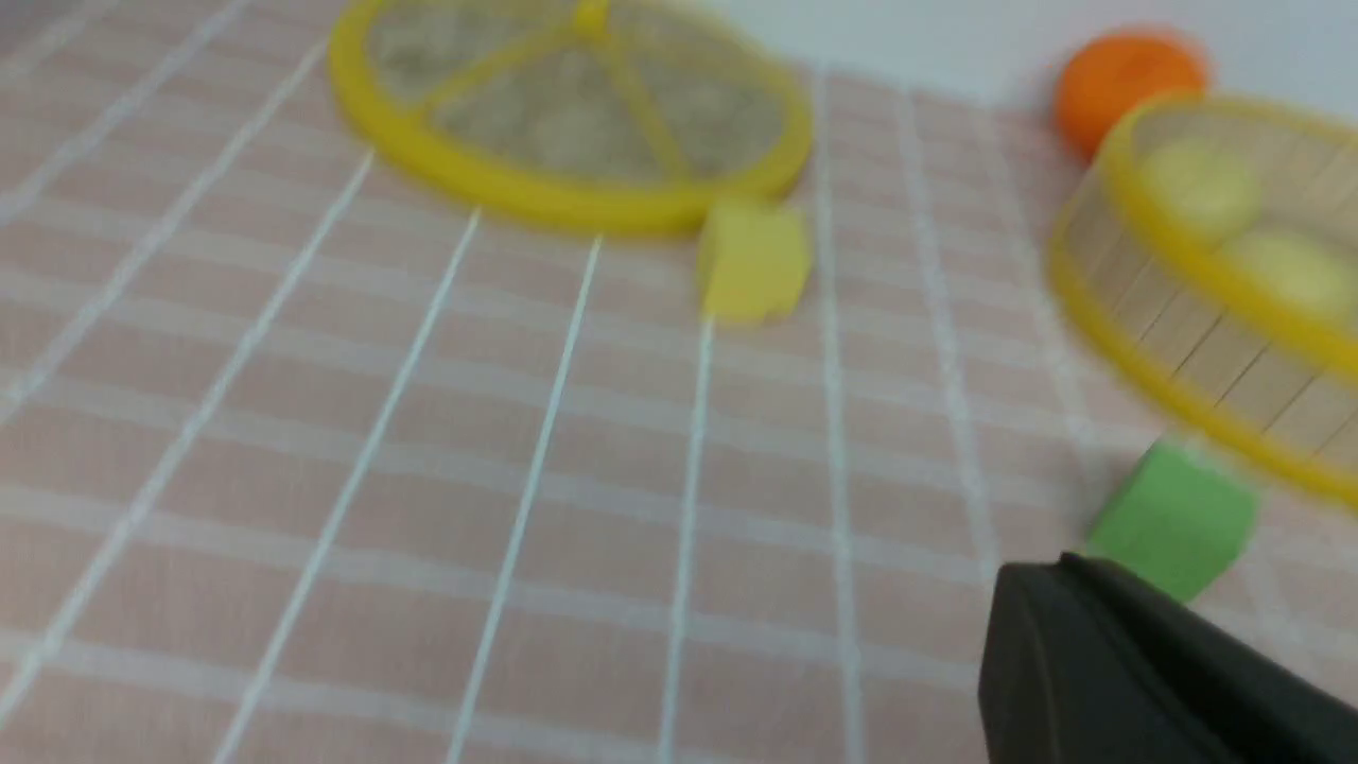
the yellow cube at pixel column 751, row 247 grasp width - 41mm.
